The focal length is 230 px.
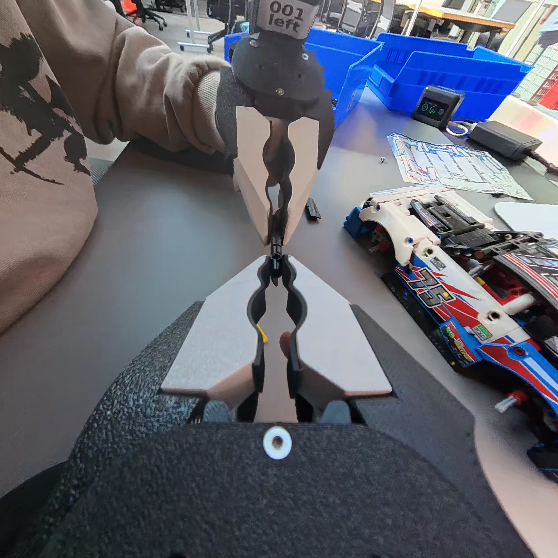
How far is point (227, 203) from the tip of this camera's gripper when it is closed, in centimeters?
16.2

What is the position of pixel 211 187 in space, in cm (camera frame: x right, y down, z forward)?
(-8.6, -11.7, 29.9)

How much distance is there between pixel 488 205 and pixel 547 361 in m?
0.283

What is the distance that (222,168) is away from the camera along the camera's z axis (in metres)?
0.325

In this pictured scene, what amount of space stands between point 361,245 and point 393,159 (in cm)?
23.6

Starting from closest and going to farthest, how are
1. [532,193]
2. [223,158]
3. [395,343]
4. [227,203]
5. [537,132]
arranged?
[395,343] → [227,203] → [223,158] → [532,193] → [537,132]

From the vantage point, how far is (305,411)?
155 mm

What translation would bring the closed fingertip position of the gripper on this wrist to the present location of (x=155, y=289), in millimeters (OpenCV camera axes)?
(-106, 24, 48)

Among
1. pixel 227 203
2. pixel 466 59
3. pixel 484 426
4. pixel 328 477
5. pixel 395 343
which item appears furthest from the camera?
pixel 466 59

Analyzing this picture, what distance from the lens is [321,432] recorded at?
51 mm

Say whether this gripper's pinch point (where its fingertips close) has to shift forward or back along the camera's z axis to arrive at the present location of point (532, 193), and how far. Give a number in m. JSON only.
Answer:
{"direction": "forward", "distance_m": 0.220}

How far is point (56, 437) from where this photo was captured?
0.135 metres

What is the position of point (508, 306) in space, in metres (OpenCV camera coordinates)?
(0.156, 0.019, 0.160)

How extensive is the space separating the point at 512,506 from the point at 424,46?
90.3 cm

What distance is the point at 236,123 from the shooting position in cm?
16.7

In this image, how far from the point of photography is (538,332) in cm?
14.6

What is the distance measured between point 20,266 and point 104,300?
5.7 centimetres

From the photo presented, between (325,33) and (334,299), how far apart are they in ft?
2.271

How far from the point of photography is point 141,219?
0.821 feet

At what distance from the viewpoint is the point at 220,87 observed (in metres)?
0.169

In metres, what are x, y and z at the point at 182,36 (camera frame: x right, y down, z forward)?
(-1.492, -3.763, 3.636)

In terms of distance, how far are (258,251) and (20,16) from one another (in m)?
0.271

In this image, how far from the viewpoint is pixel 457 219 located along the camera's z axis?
0.220 m

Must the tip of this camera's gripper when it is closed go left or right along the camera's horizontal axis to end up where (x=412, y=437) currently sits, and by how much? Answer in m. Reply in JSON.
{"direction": "right", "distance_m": 0.031}

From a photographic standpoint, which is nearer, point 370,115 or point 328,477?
point 328,477

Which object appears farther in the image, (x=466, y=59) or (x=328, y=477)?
(x=466, y=59)

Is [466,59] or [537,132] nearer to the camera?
[466,59]
